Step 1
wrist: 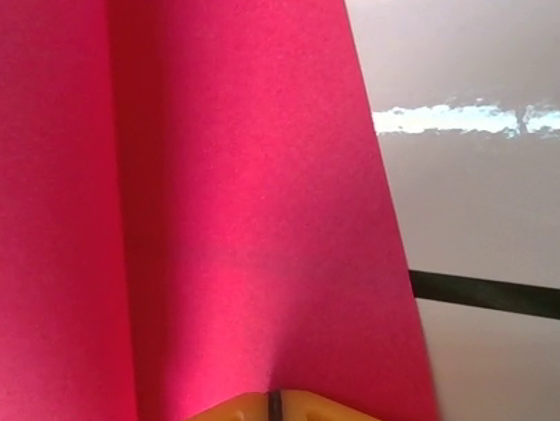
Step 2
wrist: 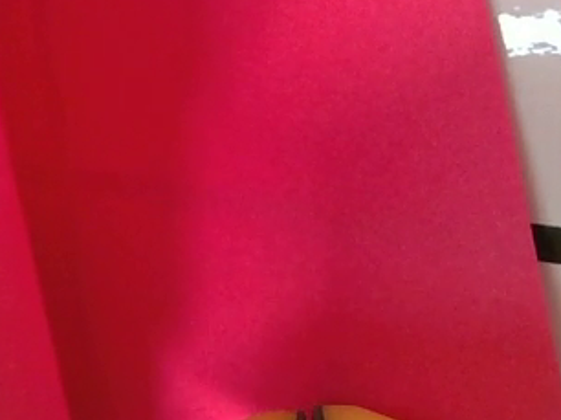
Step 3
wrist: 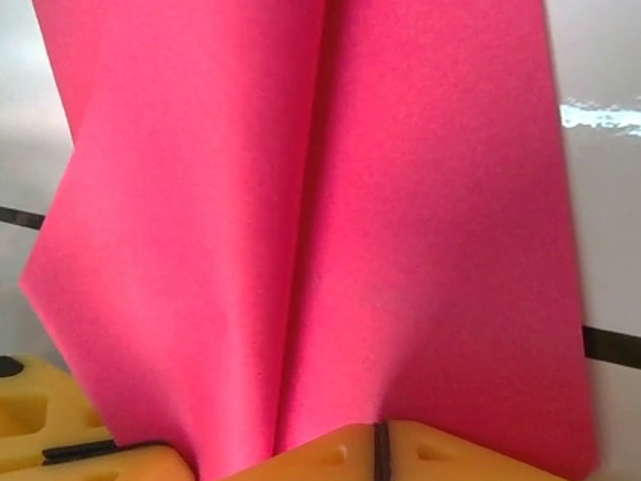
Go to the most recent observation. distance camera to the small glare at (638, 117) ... 2.4 inches
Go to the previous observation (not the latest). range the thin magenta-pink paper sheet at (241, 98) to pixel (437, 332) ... 1.5 inches
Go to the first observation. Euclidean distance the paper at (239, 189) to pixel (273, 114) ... 0.5 inches
